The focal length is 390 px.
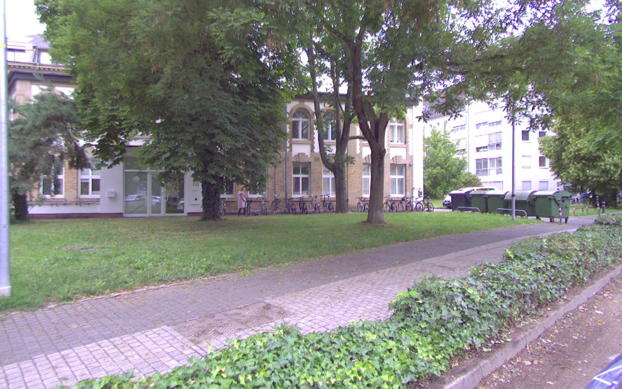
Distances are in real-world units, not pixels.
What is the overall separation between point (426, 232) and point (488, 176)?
4579 centimetres

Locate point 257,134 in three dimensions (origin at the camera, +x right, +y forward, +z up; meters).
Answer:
(-1.71, 12.09, 1.81)

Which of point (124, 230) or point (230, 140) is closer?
point (230, 140)

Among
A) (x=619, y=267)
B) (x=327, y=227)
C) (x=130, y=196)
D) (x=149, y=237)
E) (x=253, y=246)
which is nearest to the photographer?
(x=619, y=267)

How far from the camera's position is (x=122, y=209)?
67.4 feet

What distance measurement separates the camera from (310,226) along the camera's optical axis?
12.7 metres

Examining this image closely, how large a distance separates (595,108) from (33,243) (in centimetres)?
1465

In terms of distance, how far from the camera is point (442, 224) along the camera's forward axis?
14430 millimetres

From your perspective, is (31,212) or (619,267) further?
(31,212)

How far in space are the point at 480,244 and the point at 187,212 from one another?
1633cm

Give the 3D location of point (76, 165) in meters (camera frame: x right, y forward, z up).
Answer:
(-11.37, 18.33, 1.32)

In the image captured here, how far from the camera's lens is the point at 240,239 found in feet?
32.5

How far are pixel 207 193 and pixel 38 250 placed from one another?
8076 mm

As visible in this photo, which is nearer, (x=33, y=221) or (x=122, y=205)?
(x=33, y=221)

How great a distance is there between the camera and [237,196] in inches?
830

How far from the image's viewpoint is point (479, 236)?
35.6 ft

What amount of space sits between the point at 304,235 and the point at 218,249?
2.93m

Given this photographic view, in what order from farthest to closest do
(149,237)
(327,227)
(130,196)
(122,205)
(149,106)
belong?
(130,196), (122,205), (327,227), (149,237), (149,106)

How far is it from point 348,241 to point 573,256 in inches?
188

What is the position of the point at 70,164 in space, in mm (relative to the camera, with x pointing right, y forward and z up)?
(-11514, 18066, 1384)

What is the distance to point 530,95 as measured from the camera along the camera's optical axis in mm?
11986

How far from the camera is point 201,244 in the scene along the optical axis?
29.7ft

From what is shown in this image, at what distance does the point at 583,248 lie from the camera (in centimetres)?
582
